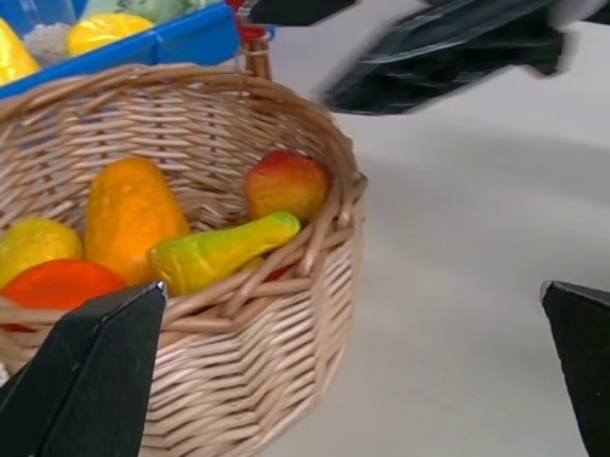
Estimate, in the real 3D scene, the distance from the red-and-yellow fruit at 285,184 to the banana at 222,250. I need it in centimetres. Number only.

6.7

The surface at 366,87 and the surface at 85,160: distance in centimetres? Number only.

22.7

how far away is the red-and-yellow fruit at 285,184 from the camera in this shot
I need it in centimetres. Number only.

26.9

